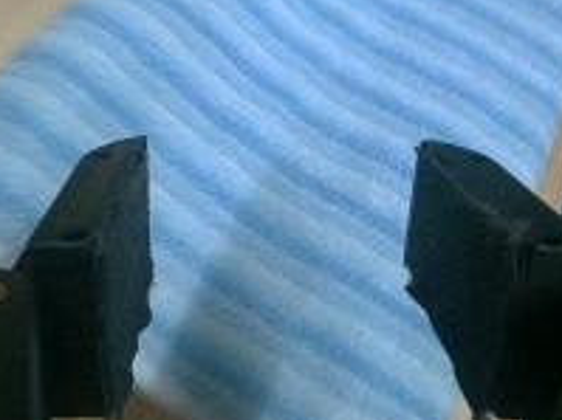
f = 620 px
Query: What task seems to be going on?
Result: Possibly picking up or handling a cloth
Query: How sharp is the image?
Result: The image is rather soft and slightly blurry.
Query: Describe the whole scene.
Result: A light blue, ridged, soft-looking cloth lies on a tan surface and fills most of the view. Two dark gripper fingers stand open on the left and right, with nothing held between them. A soft shadow falls on the lower part of the cloth.
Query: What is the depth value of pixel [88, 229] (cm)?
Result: 7.3 centimeters.
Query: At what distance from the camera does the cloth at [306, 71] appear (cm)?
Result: 19.8 centimeters.
